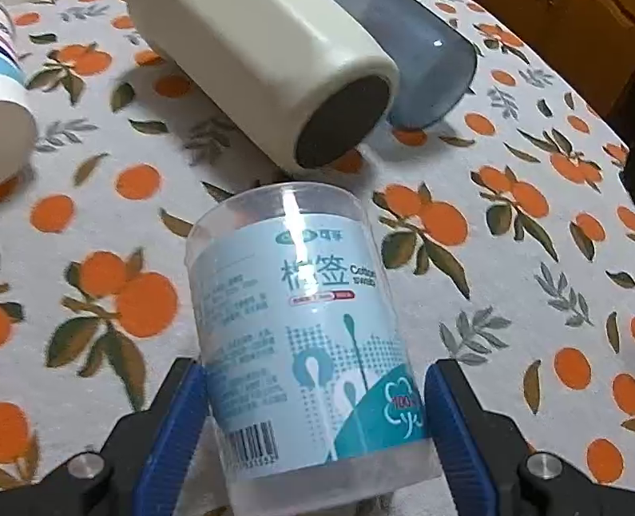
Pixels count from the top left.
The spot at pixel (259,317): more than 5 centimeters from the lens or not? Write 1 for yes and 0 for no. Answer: 1
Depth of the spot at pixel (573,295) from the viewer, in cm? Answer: 22.0 centimeters
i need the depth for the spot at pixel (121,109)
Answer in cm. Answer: 23.6 centimeters
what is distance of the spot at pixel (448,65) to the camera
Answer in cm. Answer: 23.2 centimeters
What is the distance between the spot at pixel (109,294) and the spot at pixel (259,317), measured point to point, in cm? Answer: 9.1 centimeters
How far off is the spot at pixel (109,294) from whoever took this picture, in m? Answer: 0.175 meters
